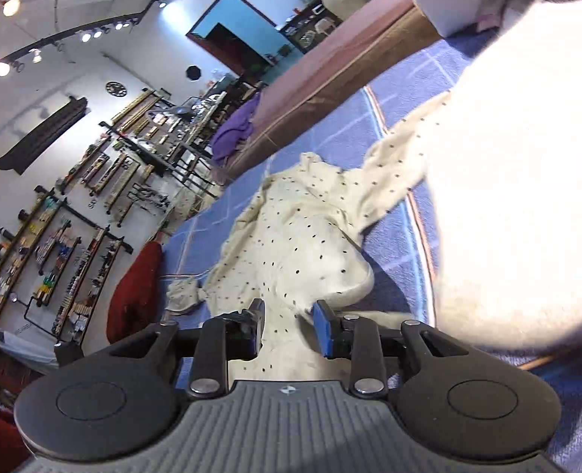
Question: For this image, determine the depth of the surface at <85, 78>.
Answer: 127.4 in

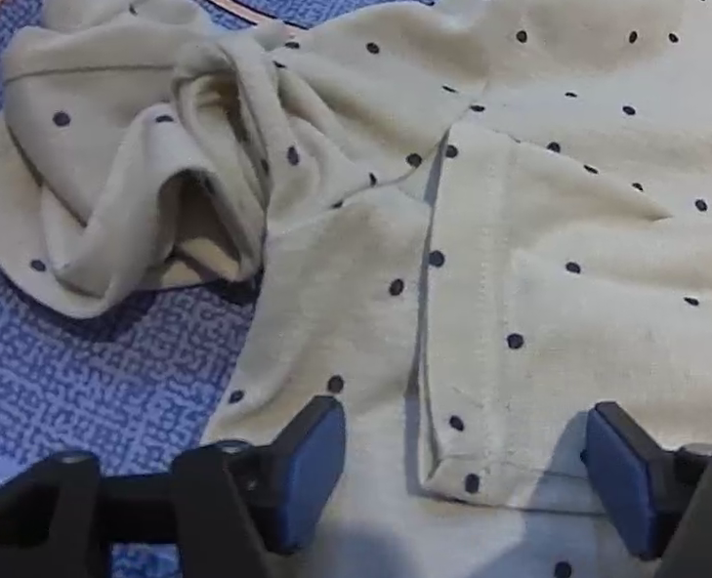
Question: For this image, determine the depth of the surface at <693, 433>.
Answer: 6.1 in

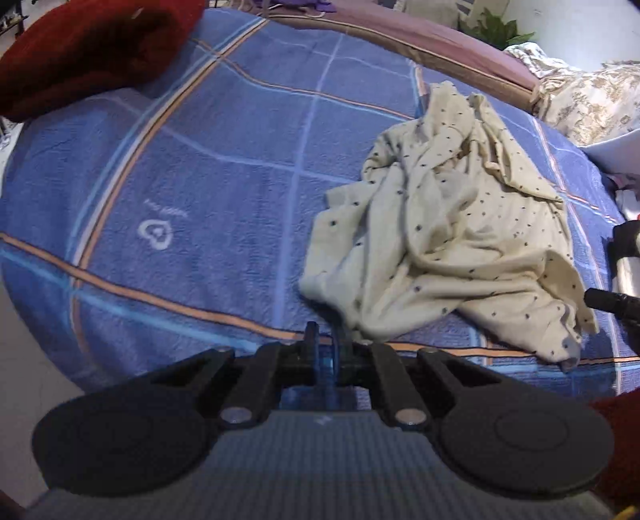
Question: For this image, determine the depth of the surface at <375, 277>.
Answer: 7.8 in

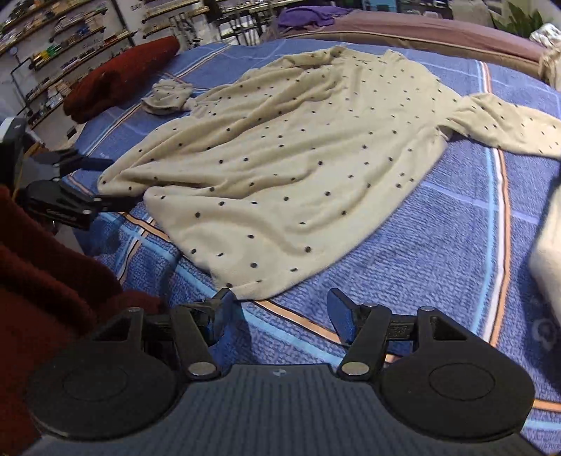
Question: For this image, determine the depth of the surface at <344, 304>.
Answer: 3.9 in

